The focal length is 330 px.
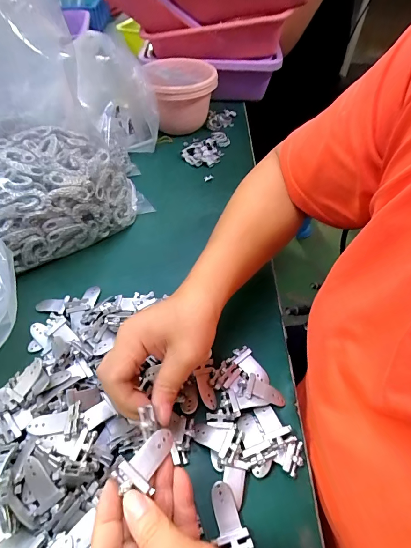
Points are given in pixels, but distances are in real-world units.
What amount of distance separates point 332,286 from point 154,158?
1.414 ft

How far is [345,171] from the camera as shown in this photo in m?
0.262

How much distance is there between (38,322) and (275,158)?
1.029ft

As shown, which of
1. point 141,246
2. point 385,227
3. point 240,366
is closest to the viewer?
point 385,227

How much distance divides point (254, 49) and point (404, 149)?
0.533 m

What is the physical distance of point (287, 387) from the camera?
0.322m

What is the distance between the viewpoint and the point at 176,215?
500 millimetres

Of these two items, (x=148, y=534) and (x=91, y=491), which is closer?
(x=148, y=534)

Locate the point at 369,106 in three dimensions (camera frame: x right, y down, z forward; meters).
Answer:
(0.116, -0.118, 0.232)

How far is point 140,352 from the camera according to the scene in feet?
0.797

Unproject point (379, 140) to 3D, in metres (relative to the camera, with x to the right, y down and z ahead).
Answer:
(0.120, -0.091, 0.226)

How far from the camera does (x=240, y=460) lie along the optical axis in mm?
272

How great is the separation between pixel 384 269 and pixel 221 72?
0.565 meters

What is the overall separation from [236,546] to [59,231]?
1.146ft

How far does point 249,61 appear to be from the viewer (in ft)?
2.056

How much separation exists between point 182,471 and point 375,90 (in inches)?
11.65

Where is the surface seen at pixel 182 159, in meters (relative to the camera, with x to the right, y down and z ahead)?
(-0.040, -0.202, 0.579)

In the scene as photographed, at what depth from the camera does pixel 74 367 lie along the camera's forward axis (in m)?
0.319

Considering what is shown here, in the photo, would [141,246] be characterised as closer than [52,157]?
No

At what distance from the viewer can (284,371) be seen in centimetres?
33.3

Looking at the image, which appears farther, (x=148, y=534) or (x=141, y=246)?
(x=141, y=246)

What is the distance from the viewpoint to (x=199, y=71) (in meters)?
0.589

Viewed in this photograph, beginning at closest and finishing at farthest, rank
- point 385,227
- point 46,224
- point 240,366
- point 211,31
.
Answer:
point 385,227
point 240,366
point 46,224
point 211,31
